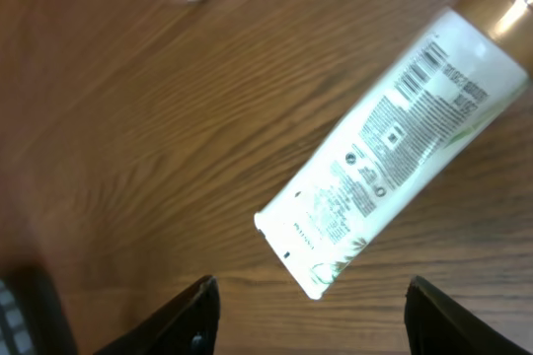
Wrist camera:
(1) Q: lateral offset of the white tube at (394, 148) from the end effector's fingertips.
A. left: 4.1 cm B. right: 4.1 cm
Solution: B
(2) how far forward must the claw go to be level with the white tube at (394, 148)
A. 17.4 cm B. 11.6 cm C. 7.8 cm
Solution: C
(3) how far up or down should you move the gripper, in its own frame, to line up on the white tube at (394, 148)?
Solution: Up: 1.8 cm.
